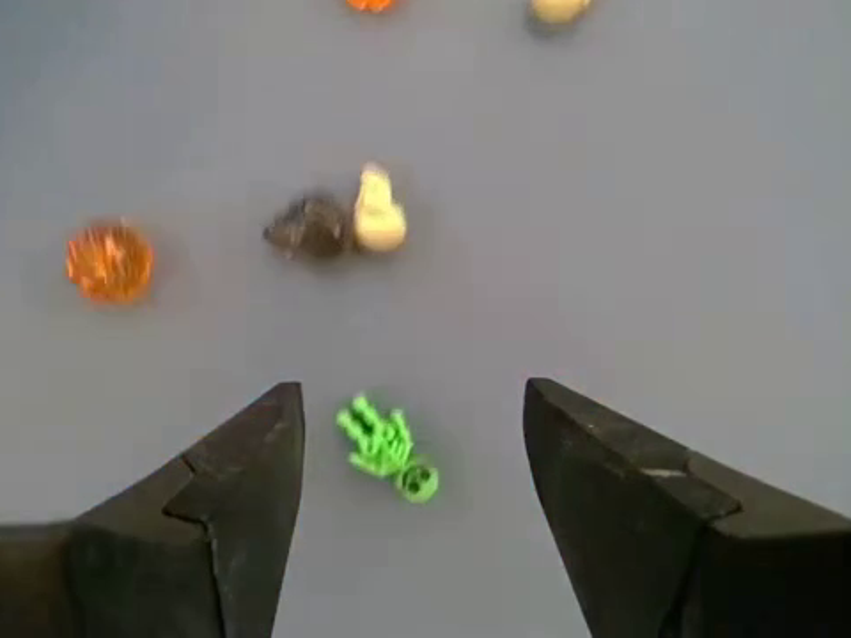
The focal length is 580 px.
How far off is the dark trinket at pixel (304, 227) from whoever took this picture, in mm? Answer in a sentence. The estimated depth of the dark trinket at pixel (304, 227) from the camera is 163 mm.
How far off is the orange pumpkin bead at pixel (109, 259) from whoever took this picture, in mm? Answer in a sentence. The estimated depth of the orange pumpkin bead at pixel (109, 259) from the camera is 163 mm.
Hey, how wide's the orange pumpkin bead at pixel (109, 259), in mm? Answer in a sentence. The estimated width of the orange pumpkin bead at pixel (109, 259) is 25 mm.
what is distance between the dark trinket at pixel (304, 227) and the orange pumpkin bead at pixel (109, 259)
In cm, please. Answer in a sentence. From the dark trinket at pixel (304, 227) to the orange pumpkin bead at pixel (109, 259) it is 6 cm.
